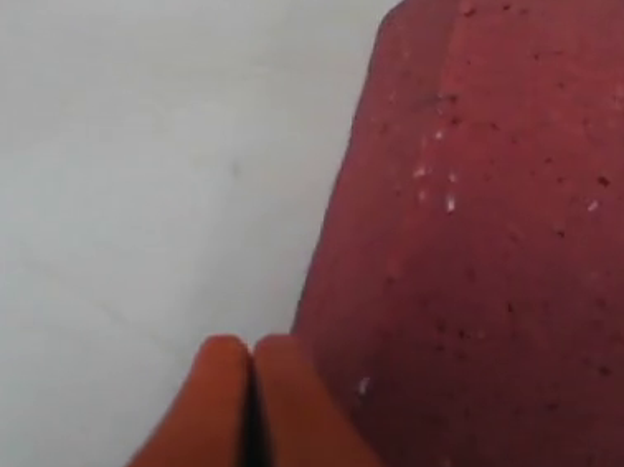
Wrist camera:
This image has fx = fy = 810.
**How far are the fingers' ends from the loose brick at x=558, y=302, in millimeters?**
54

